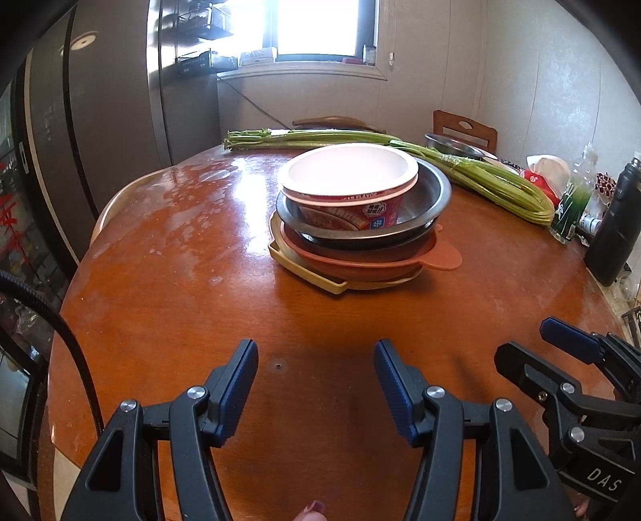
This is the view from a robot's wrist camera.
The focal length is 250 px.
Question: Please report the distance between the lens and point (194, 257). Measure in centimetres. No need to be exact.
Answer: 23 centimeters

Question: Point to the instant-noodle cup bowl, then give the depth in centimetres.
Answer: (347, 180), 20 centimeters

Question: Compute the depth of the round wooden table @ (180, 281) in camera coordinates. Measure in centimetres. No need to be exact.
Answer: 20 centimeters

Question: I'd like the distance from the camera to point (366, 248). Measure in centimetres. No need to be exact.
Answer: 16 centimeters

Question: Estimate depth: the yellow plate. Measure in centimetres. No need to be exact.
Answer: 19 centimeters

